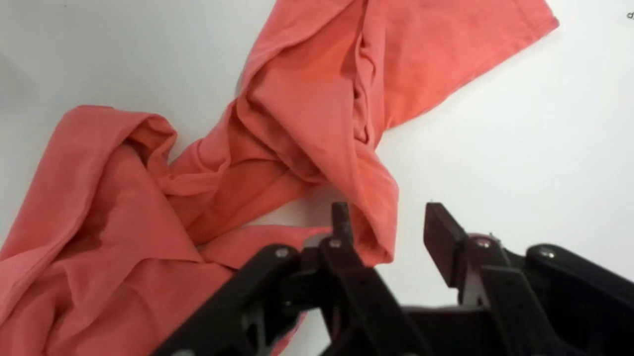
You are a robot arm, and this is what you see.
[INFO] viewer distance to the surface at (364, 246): 10in
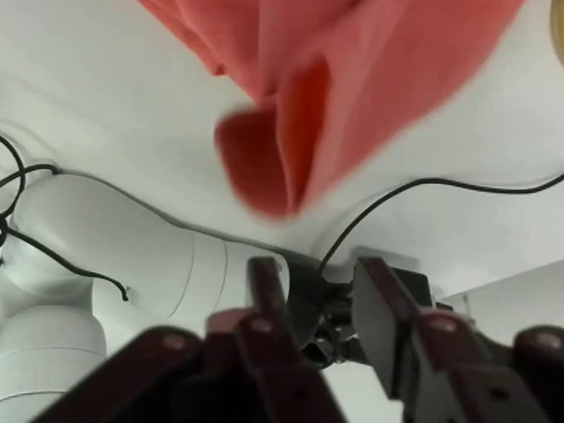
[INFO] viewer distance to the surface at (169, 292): 17in
